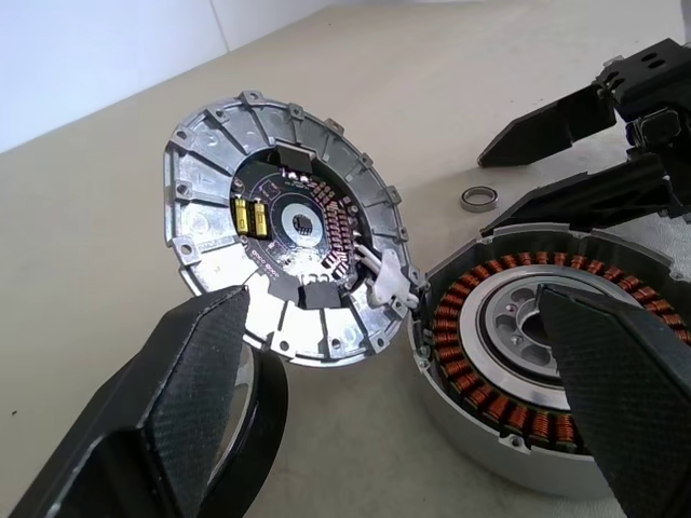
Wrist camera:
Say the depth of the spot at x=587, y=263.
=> 15.2 cm
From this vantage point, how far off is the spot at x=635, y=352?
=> 6.6 cm
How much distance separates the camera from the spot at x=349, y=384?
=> 15.8 cm
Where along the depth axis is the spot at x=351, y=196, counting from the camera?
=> 14.4 cm
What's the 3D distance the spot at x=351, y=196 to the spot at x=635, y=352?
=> 9.7 cm
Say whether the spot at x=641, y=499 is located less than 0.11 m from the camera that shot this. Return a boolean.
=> True
